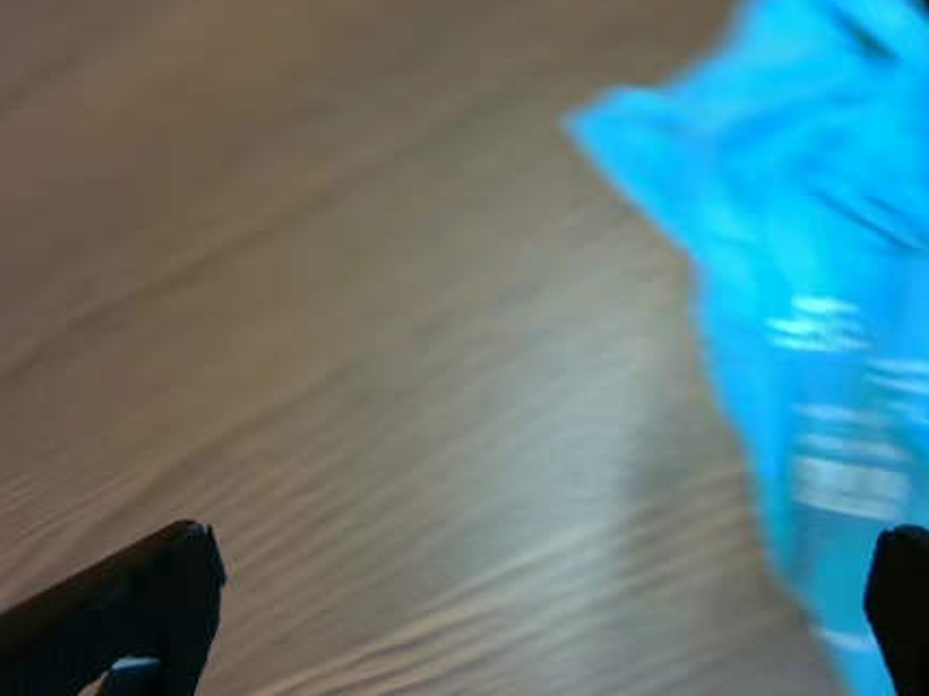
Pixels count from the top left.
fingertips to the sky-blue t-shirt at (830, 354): 9 inches
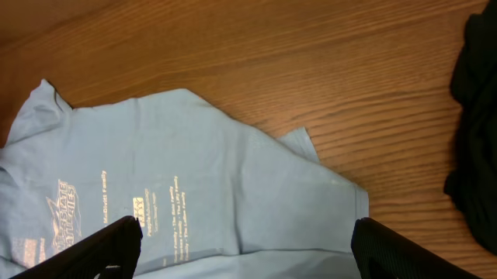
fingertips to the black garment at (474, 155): 10 inches
